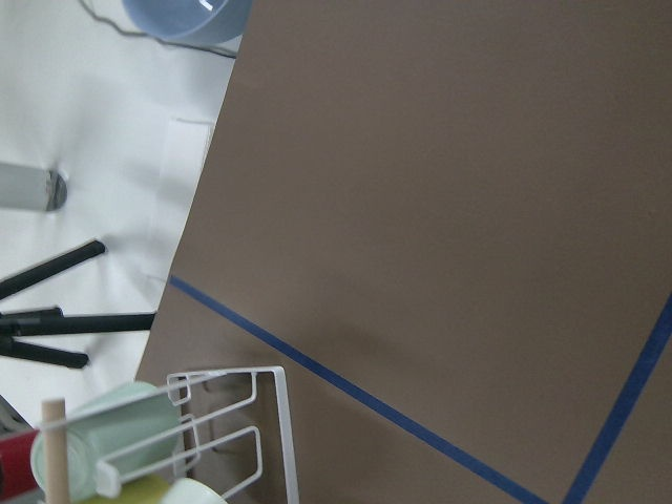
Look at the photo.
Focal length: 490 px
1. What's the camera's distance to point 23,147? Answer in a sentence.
The camera is 75.4cm from point 23,147.
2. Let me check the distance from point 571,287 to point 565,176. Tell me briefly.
7.2cm
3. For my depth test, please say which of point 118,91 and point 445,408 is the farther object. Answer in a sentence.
That's point 118,91.
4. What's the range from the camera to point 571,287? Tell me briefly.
31.9cm or so.
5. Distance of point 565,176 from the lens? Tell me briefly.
About 32.1cm from the camera.
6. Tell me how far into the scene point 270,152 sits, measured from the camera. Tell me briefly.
43.0cm from the camera.
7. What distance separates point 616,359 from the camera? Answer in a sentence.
It's 30.6cm away.
